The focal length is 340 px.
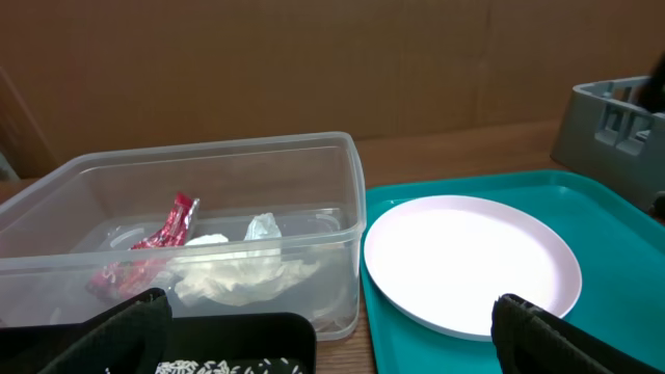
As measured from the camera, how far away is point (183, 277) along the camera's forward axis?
238mm

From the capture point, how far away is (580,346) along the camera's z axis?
65mm

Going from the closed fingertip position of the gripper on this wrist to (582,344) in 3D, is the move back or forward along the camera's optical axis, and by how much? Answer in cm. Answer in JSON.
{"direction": "back", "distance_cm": 3.0}

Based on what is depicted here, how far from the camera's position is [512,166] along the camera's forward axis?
1.624ft

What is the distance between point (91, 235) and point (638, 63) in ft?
2.95

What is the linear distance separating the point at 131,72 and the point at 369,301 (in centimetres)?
53.1

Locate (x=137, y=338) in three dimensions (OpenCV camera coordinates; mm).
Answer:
(-47, 36, 79)

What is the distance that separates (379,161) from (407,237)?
20.4 cm

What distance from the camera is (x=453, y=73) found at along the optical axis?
57.8 cm

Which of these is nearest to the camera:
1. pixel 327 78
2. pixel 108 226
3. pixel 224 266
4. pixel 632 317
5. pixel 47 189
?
pixel 224 266

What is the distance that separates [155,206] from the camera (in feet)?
1.35

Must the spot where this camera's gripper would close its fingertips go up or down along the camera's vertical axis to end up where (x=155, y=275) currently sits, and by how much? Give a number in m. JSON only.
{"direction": "down", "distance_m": 0.028}

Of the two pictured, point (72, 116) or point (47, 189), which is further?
point (72, 116)

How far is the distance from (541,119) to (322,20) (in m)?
0.45

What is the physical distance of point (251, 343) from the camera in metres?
0.25

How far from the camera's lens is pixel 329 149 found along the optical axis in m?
0.37

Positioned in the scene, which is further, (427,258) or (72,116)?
(72,116)

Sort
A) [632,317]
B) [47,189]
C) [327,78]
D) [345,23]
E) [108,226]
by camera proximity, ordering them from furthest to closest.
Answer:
[327,78], [345,23], [108,226], [47,189], [632,317]

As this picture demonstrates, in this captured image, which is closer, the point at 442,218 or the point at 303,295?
the point at 303,295

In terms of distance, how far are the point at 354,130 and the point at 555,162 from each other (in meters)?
0.32

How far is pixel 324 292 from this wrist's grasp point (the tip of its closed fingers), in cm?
16.5

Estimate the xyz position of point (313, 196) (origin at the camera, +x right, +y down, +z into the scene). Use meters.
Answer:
(-0.025, 0.011, 0.413)

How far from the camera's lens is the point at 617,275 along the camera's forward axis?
30.3 cm

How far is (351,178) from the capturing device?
316 millimetres

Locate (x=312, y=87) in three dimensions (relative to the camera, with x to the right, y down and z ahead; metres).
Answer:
(-0.036, -0.170, 0.572)

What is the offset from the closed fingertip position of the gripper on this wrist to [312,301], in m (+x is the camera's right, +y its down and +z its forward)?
(-0.015, 0.054, 0.163)

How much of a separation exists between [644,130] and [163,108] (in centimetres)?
68.4
